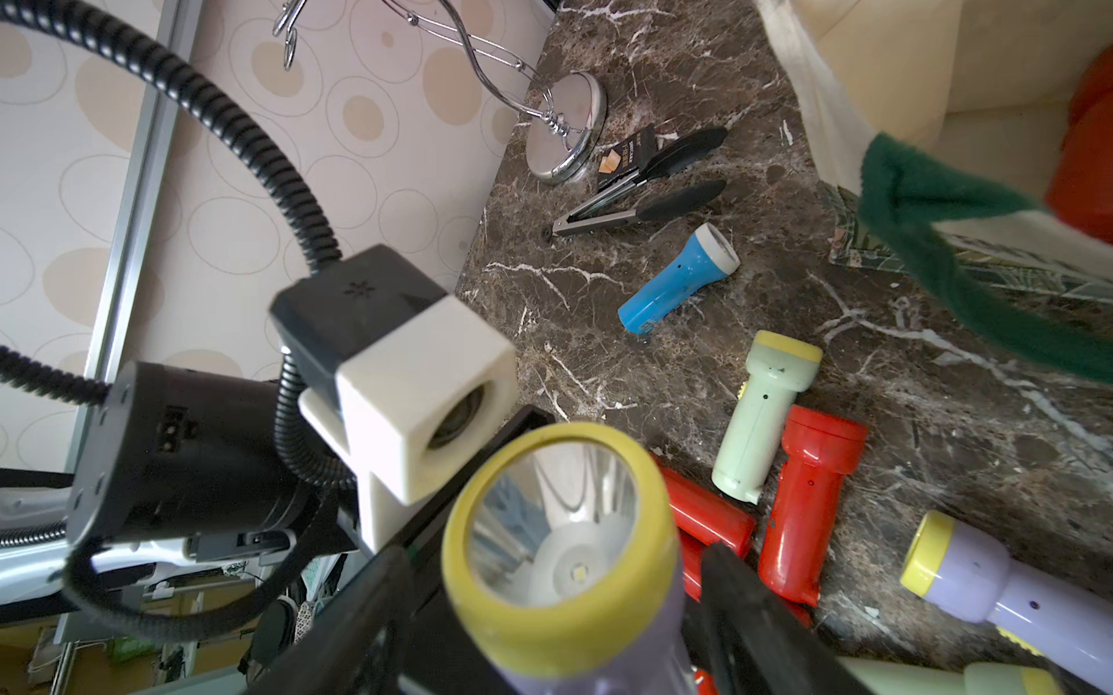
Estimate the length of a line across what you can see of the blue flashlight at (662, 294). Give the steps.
Actual size ≈ 11.6 cm
Opposite edges: (626, 327), (726, 240)
Apparent size = sqrt((726 - 626)^2 + (327 - 240)^2) = 133 px
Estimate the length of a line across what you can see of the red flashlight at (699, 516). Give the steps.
Actual size ≈ 3.7 cm
Opposite edges: (689, 534), (714, 493)
Apparent size = sqrt((714 - 689)^2 + (534 - 493)^2) = 48 px
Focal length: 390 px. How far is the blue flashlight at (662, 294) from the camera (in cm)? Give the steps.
Depth = focal length * actual size / apparent size = 390 * 11.6 / 133 = 34.0 cm
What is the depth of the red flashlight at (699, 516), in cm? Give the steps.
Depth = focal length * actual size / apparent size = 390 * 3.7 / 48 = 30.1 cm
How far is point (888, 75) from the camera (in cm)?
16.9
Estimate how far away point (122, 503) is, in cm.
11.8
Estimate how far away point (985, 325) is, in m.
0.15
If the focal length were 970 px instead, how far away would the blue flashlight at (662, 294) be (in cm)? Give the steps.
Depth = focal length * actual size / apparent size = 970 * 11.6 / 133 = 84.6 cm
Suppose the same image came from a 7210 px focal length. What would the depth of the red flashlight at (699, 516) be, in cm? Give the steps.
Depth = focal length * actual size / apparent size = 7210 * 3.7 / 48 = 555.8 cm
